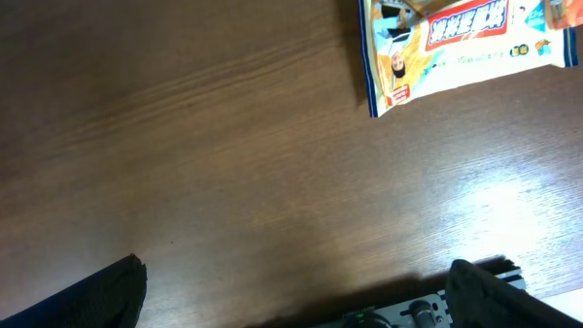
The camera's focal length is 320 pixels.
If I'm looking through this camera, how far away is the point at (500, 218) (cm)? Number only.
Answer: 38.6
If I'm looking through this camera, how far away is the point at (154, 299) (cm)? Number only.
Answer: 44.8
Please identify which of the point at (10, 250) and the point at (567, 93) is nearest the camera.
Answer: point at (567, 93)
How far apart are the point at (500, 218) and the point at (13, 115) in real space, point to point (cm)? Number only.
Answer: 65.3
